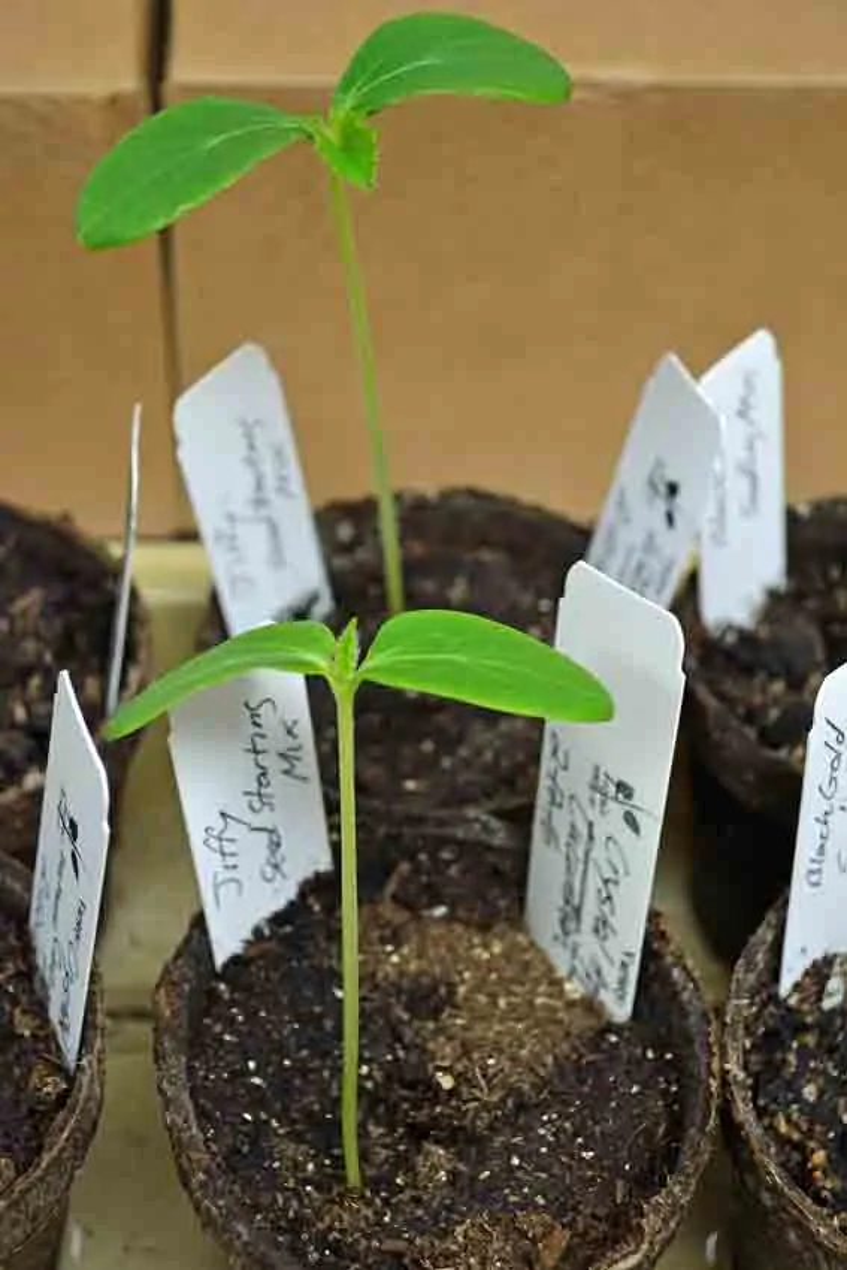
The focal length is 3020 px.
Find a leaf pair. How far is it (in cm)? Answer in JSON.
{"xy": [396, 664], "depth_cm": 38.4}
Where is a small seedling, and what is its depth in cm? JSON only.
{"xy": [345, 153], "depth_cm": 41.7}
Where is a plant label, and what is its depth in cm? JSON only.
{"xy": [607, 791], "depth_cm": 43.8}
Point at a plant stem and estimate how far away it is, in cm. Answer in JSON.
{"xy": [348, 943], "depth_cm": 41.6}
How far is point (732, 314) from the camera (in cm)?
52.8
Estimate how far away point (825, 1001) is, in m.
0.453
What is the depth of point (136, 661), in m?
0.499
